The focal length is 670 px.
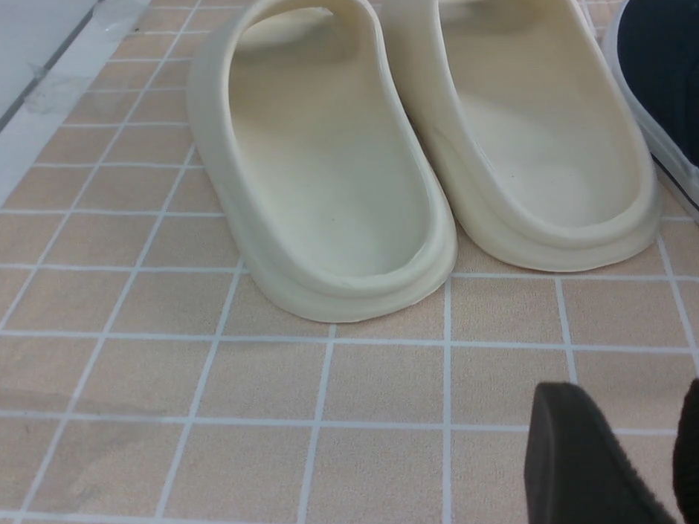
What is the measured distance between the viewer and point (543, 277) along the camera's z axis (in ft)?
0.96

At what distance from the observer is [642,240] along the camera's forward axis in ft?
0.94

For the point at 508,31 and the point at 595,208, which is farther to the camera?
the point at 508,31

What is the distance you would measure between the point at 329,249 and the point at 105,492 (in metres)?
0.13

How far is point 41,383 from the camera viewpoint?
275mm

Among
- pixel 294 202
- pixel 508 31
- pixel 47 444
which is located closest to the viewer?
pixel 47 444

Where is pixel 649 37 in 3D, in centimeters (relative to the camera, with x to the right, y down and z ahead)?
(15.0, -11.2, 33.3)

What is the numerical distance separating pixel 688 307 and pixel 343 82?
0.675 ft

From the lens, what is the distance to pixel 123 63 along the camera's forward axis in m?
0.46

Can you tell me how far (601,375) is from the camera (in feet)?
0.83

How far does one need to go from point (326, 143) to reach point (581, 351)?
164 millimetres

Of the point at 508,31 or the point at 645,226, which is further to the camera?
the point at 508,31

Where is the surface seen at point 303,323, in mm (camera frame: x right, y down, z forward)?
(-20, 26, 285)

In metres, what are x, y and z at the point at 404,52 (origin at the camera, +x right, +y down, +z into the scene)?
(0.029, -0.110, 0.354)

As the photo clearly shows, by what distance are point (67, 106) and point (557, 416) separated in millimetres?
408

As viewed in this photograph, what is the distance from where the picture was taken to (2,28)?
55.0 centimetres

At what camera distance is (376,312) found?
10.67 inches

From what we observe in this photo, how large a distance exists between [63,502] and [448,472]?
13.4 cm

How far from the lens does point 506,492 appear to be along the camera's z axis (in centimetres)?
22.3

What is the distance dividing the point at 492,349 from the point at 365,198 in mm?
92

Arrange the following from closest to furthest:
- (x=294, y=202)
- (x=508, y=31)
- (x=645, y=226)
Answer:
(x=645, y=226)
(x=294, y=202)
(x=508, y=31)

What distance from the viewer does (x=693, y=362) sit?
0.834 ft

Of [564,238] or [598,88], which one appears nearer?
[564,238]
